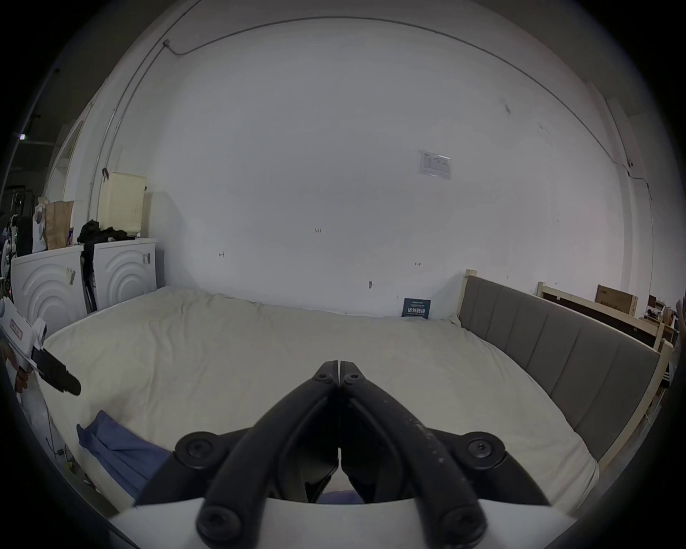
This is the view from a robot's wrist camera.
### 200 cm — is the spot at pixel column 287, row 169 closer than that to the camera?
Yes

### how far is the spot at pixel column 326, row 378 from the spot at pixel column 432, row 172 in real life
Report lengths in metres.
Roughly 1.336 m in a straight line.

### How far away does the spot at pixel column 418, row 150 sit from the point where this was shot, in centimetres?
About 106.4 cm from the camera.

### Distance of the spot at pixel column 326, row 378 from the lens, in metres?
0.090 m from the camera.

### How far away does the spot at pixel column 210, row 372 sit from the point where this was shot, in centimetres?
47.4 cm.

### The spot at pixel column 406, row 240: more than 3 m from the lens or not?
No

